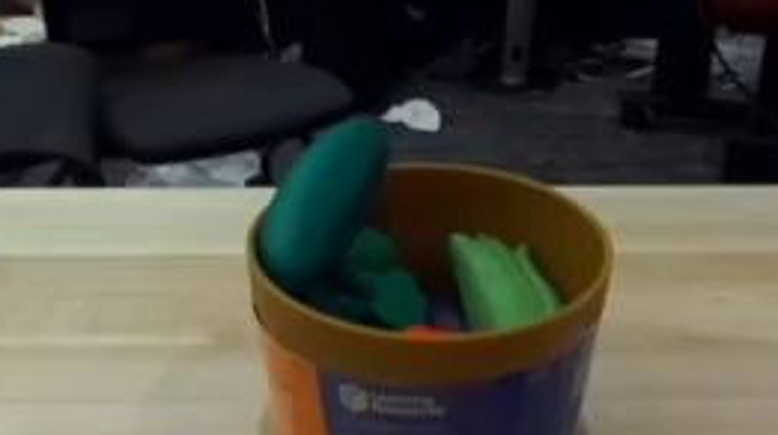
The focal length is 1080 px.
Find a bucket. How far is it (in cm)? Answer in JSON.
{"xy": [424, 421], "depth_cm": 37.9}
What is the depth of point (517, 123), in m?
3.137
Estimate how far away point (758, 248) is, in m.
0.609
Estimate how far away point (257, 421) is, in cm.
46.9
